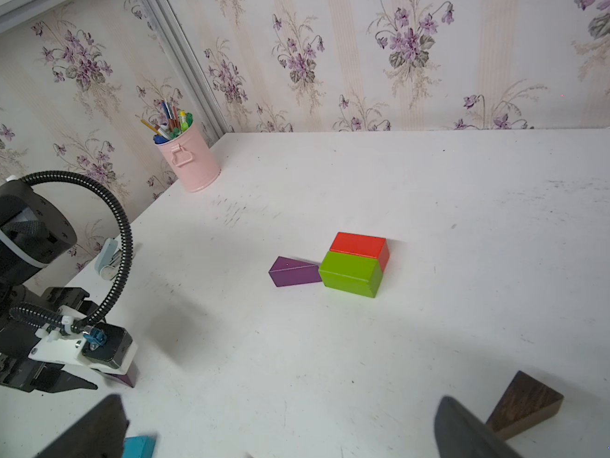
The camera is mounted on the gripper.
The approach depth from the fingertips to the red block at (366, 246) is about two hundred forty-eight millimetres.
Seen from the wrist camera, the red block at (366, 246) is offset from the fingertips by one hundred three millimetres to the right.
